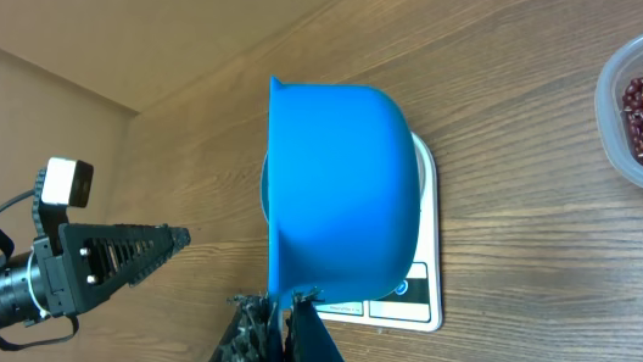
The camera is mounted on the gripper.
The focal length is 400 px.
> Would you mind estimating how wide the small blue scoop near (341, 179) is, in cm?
Approx. 4.1 centimeters.
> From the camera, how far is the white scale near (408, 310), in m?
Approx. 0.377 meters.
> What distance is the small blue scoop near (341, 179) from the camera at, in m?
Approx. 0.099 meters.
